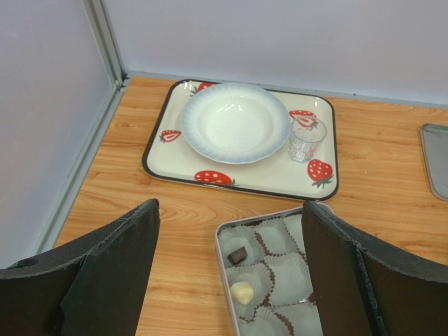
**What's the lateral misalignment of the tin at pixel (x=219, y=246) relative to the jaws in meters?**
left by 0.019 meters

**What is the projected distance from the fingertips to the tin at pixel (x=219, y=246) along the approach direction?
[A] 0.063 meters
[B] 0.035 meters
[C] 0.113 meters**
C

